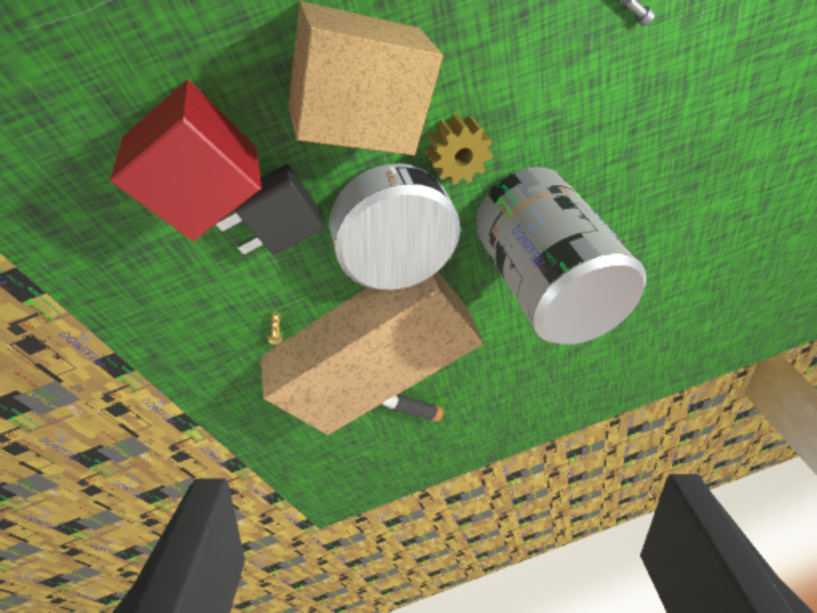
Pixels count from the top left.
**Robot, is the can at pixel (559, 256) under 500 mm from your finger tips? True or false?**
True.

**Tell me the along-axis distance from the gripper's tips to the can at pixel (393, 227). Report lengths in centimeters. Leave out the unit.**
24.1

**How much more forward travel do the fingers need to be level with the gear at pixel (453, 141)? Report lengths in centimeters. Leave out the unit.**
25.2

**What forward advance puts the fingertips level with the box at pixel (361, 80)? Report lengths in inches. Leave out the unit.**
7.9

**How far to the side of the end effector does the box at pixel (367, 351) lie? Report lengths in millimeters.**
33 to the left

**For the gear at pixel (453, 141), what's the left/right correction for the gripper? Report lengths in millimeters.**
26 to the right

